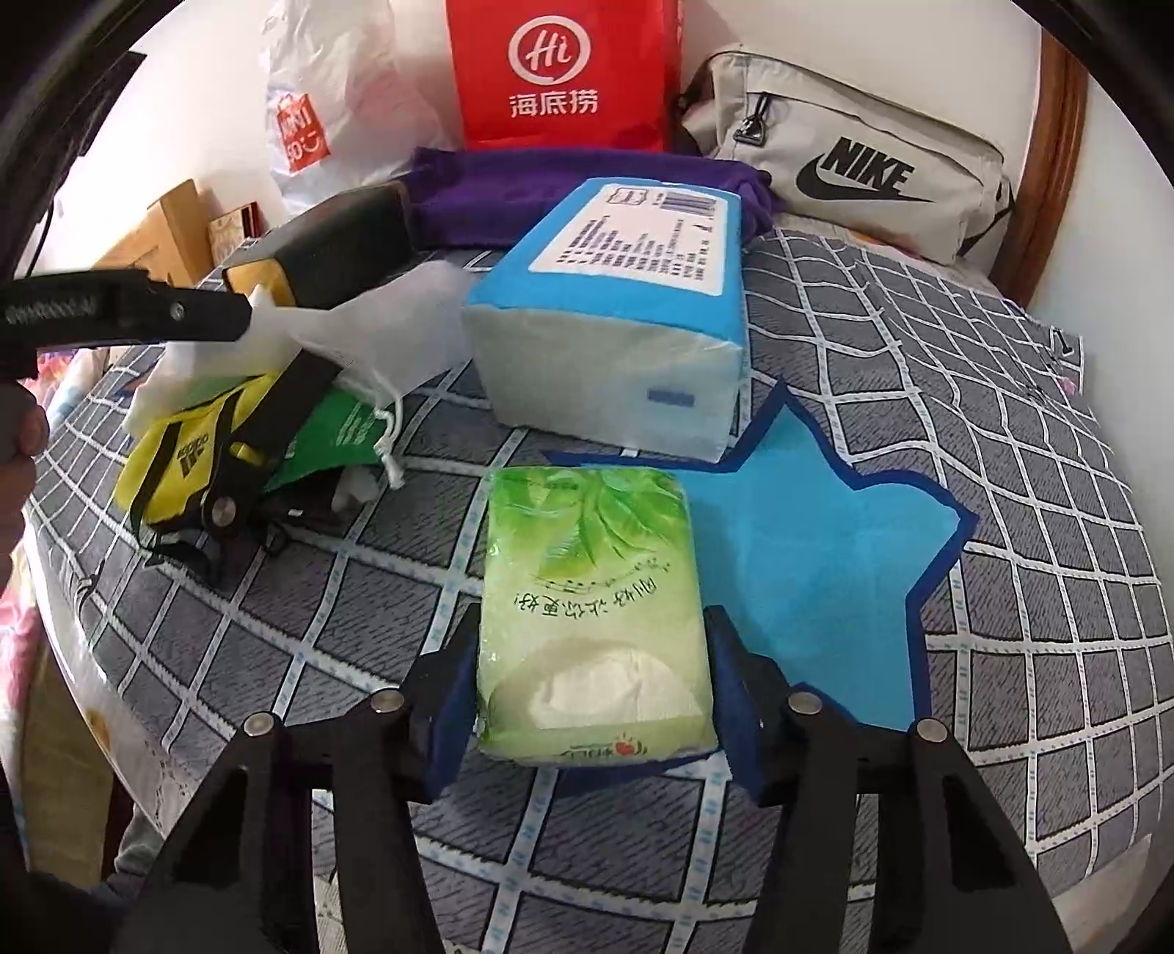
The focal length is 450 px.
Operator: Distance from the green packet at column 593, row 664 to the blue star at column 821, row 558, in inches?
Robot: Straight line: 3.3 in.
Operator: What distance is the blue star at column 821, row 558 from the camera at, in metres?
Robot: It's roughly 0.130 m from the lens.
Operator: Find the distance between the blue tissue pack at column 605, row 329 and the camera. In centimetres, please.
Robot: Maybe 12.4 cm.
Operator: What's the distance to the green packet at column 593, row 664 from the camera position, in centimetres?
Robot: It's roughly 8.9 cm from the lens.
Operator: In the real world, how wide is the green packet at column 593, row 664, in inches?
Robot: Somewhere near 1.9 in.
